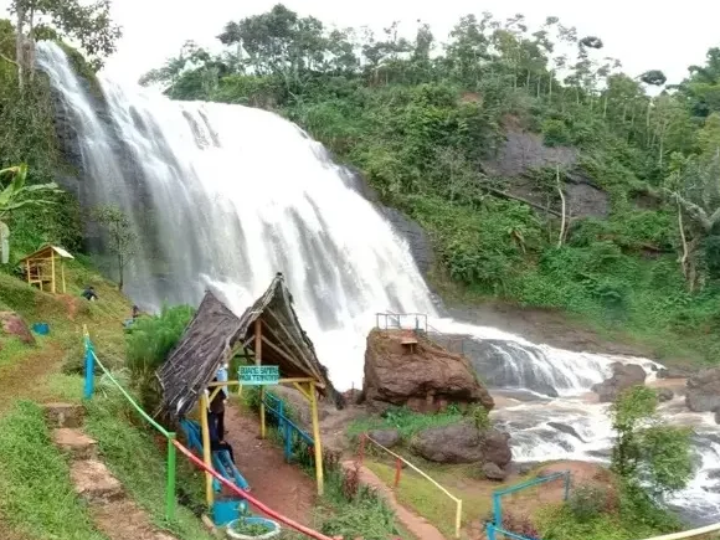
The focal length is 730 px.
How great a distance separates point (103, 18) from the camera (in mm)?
22120

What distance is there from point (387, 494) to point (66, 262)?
13163mm

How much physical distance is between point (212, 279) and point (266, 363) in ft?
46.9

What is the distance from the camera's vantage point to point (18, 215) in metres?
20.7

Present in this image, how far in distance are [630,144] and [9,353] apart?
1600 inches

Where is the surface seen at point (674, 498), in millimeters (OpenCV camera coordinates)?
(6084, 4416, 13968)

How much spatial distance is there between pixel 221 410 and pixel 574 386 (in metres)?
16.1

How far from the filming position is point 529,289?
3140 centimetres

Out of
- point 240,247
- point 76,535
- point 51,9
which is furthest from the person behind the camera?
point 240,247

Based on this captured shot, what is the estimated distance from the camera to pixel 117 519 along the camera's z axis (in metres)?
6.70

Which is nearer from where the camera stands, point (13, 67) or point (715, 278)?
point (13, 67)

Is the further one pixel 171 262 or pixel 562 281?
pixel 562 281

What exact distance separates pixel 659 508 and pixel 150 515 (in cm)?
971

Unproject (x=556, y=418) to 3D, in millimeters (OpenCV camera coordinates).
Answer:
(5270, 3989, 19417)

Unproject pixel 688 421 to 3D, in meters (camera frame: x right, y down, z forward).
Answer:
(8.97, 4.14, 19.73)

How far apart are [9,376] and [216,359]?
3.35 metres

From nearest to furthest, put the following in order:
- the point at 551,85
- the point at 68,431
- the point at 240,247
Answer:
the point at 68,431
the point at 240,247
the point at 551,85

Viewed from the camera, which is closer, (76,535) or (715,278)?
(76,535)

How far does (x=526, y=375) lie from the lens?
23137mm

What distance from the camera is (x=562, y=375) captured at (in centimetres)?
2355

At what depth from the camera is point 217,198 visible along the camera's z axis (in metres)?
27.2

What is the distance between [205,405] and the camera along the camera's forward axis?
30.3ft

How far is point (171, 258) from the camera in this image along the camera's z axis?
2449cm
